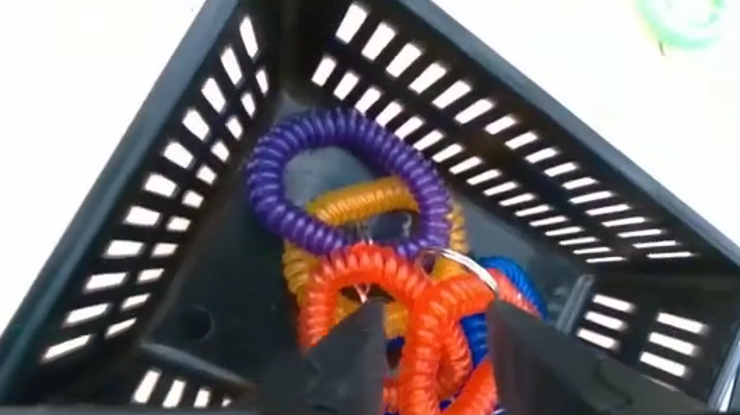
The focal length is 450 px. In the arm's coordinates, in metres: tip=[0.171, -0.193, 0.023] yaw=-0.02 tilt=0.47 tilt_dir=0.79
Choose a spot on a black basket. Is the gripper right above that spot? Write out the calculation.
Black basket: pixel (160, 288)
Where the gripper would land: (434, 321)
Error right in the picture ~ -0.065 m
Error up in the picture ~ 0.008 m
Picture right, in the arm's axes = (cos(yaw), sin(yaw)) = (cos(-0.02), sin(-0.02)) = (1.000, -0.020)
Picture up, in the arm's axes = (-sin(yaw), cos(yaw)) = (0.020, 1.000)
Move = error right * picture right + error up * picture up = -0.065 * (1.000, -0.020) + 0.008 * (0.020, 1.000) = (-0.065, 0.009) m
Goal = tip + move = (0.171, -0.193) + (-0.065, 0.009) = (0.106, -0.184) m
Distance to move = sqrt((-0.065)**2 + 0.009**2) = 0.066 m
Lined up (within 0.02 m)? 0.066 >= 0.02, so no
